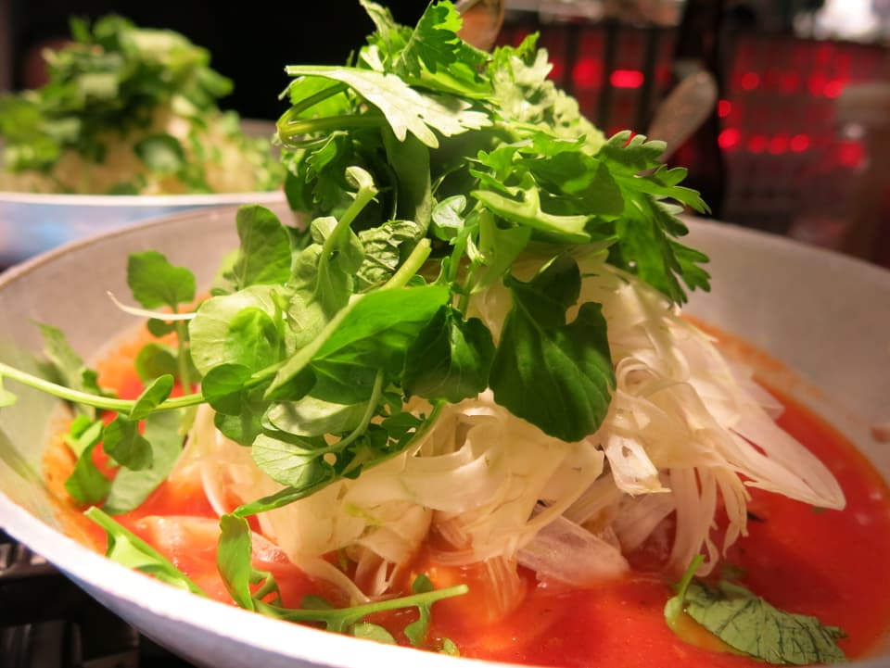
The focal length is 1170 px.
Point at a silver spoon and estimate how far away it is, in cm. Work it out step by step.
Position in the image: (683, 111)
Opposite edges: (660, 158), (710, 73)
Size in the image = sqrt((710 - 660)^2 + (158 - 73)^2) = 99 px
Actual size ≈ 3.4 cm
Distance = focal length * actual size / size in the image = 1170 * 3.4 / 99 = 40.2 cm
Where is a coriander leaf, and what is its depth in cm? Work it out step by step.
Position in the image: (401, 102)
Opposite edges: (286, 67), (483, 126)
Size in the image = sqrt((483 - 286)^2 + (126 - 67)^2) = 206 px
Actual size ≈ 4.2 cm
Distance = focal length * actual size / size in the image = 1170 * 4.2 / 206 = 23.9 cm
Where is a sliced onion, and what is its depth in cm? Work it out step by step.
Position in the image: (571, 555)
Opposite edges: (521, 548), (629, 566)
Size in the image = sqrt((629 - 521)^2 + (566 - 548)^2) = 109 px
Actual size ≈ 2.3 cm
Distance = focal length * actual size / size in the image = 1170 * 2.3 / 109 = 24.7 cm
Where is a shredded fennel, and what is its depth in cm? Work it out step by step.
Position in the image: (544, 476)
Opposite edges: (220, 509), (781, 430)
Size in the image = sqrt((781 - 220)^2 + (509 - 430)^2) = 567 px
Actual size ≈ 12.2 cm
Distance = focal length * actual size / size in the image = 1170 * 12.2 / 567 = 25.2 cm
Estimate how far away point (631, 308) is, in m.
0.256
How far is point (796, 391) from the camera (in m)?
0.339
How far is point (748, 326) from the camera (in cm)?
36.2
